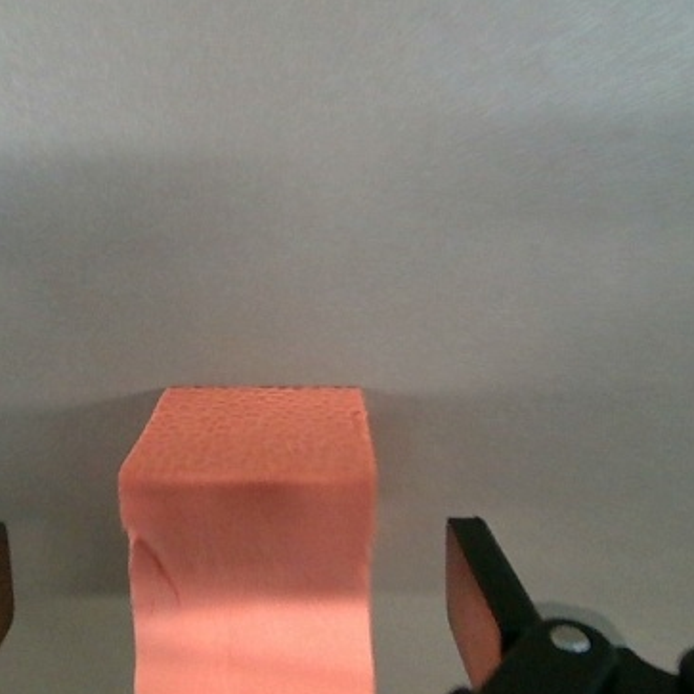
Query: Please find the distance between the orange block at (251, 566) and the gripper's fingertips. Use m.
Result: 0.01 m
